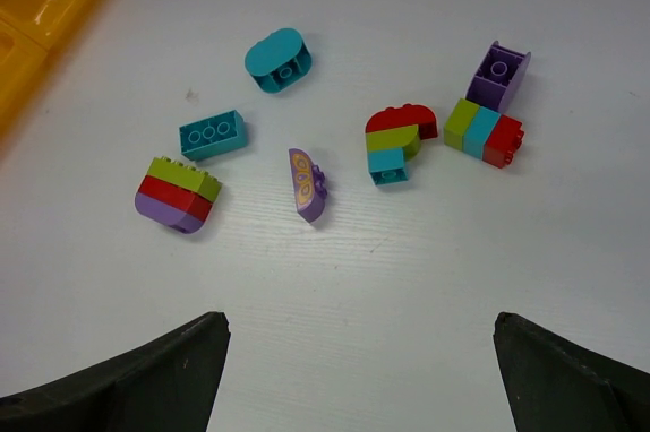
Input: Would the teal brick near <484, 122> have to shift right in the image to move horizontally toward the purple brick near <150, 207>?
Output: no
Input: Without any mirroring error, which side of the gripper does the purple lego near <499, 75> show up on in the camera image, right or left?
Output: right
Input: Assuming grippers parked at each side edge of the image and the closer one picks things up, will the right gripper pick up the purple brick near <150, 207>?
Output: no
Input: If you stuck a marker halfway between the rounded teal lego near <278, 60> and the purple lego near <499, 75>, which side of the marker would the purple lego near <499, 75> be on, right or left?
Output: right
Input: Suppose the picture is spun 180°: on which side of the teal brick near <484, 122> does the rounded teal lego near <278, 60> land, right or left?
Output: right
